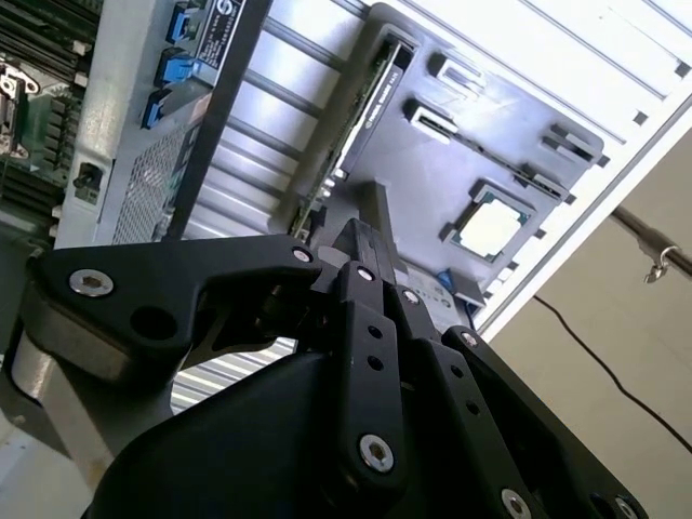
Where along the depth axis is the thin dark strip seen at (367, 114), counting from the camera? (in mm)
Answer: about 264 millimeters
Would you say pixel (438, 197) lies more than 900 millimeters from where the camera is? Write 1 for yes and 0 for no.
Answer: 0
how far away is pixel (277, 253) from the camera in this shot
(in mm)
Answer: about 110 millimeters
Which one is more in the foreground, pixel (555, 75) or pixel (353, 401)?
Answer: pixel (353, 401)
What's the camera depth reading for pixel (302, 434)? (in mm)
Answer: about 69 millimeters
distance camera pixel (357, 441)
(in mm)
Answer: about 62 millimeters
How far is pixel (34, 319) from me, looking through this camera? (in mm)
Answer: about 66 millimeters
